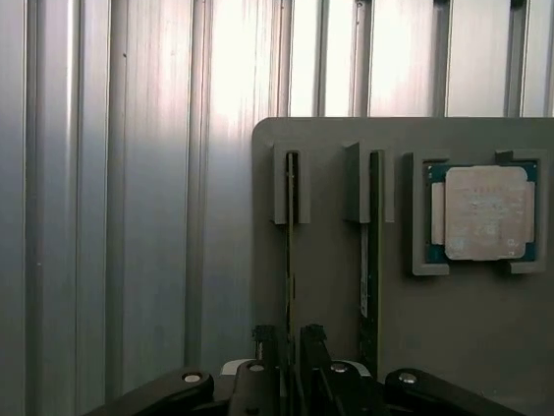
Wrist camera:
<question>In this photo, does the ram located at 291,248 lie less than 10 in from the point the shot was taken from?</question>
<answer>yes</answer>
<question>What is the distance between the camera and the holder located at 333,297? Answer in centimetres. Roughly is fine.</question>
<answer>approximately 19 cm</answer>
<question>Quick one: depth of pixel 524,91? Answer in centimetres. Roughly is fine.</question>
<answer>approximately 20 cm</answer>
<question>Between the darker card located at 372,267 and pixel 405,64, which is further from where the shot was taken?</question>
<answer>pixel 405,64</answer>
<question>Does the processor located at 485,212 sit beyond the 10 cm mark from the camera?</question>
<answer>yes</answer>
